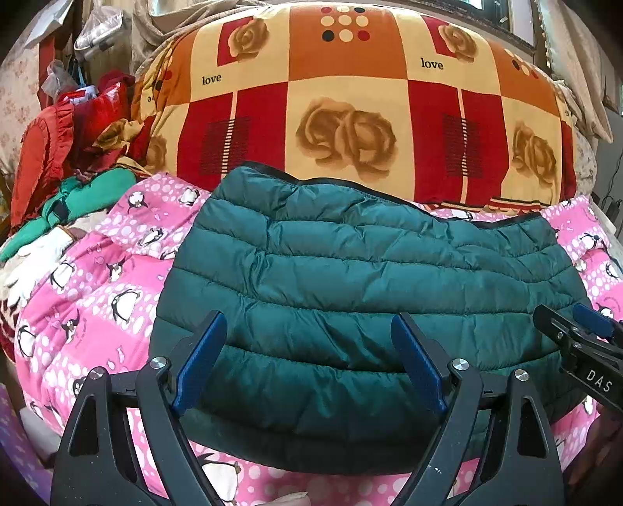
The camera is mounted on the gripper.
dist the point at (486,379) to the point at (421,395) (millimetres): 27
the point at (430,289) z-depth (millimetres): 146
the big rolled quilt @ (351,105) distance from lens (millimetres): 414
